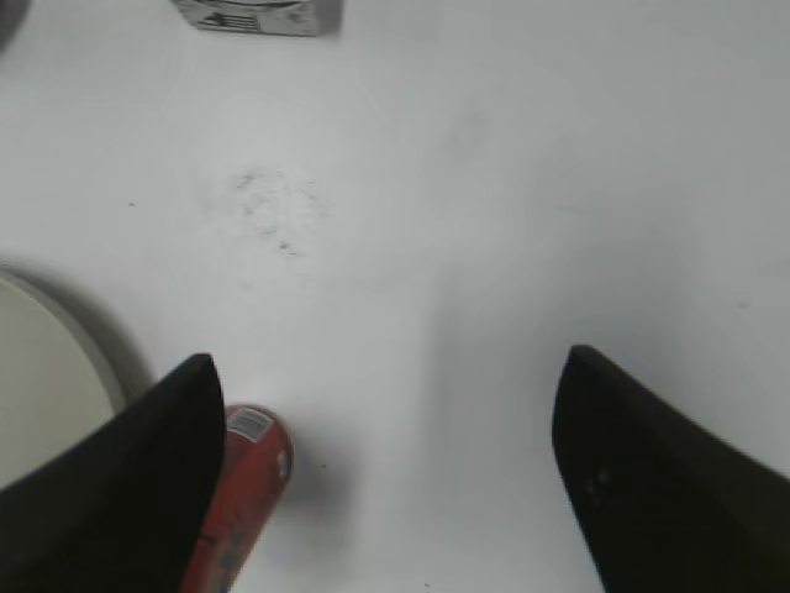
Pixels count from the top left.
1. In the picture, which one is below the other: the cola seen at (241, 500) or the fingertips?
The cola seen at (241, 500) appears below the fingertips in the picture.
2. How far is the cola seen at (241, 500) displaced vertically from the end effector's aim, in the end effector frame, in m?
The TCP, moving up or down in the tool frame to center on the cola seen at (241, 500), needs to go 0.119 metres down.
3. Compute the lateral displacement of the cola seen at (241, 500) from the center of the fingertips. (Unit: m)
Compared with the fingertips, the cola seen at (241, 500) sits off to the side by 0.062 metres to the left.
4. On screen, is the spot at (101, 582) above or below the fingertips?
In the image, the spot at (101, 582) is below the fingertips.
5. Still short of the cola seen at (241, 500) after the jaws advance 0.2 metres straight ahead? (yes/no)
No
